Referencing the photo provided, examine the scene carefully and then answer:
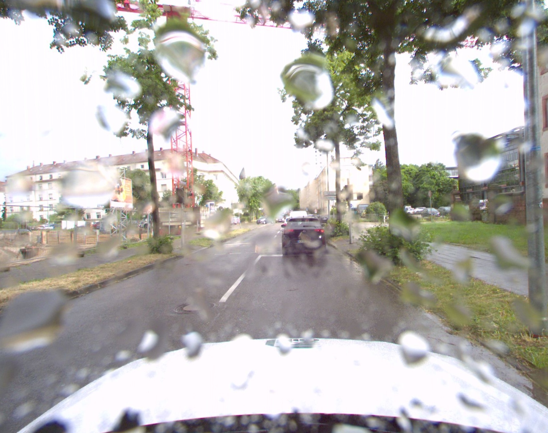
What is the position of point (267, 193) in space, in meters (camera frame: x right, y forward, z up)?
(-1.25, 77.75, 5.44)

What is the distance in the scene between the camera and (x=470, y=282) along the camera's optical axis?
5988mm

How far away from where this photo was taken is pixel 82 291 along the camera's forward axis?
25.2 feet

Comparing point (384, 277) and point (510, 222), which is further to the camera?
point (510, 222)

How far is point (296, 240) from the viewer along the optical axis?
12.1 metres

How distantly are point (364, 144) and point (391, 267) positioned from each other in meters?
14.5

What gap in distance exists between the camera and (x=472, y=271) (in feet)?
22.8

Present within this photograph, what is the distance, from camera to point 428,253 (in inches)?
414

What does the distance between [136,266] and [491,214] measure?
2452cm

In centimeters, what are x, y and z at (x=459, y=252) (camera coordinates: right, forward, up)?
(600, 1025, -116)

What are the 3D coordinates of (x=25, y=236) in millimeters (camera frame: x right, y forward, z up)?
(-40718, 55613, -3232)

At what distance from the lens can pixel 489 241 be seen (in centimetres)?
1150

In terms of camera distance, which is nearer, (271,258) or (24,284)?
(24,284)

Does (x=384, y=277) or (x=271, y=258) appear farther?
(x=271, y=258)

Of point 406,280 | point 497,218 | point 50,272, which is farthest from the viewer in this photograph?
point 497,218

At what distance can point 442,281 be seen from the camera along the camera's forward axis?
20.7 ft

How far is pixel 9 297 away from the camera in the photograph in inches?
251

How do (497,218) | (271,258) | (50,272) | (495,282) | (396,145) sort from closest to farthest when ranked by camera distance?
(495,282)
(396,145)
(50,272)
(271,258)
(497,218)

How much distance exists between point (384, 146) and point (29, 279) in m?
10.3

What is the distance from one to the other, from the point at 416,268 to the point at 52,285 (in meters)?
8.55

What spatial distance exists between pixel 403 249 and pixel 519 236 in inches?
279

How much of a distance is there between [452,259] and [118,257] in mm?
12088

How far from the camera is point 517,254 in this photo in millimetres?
8873
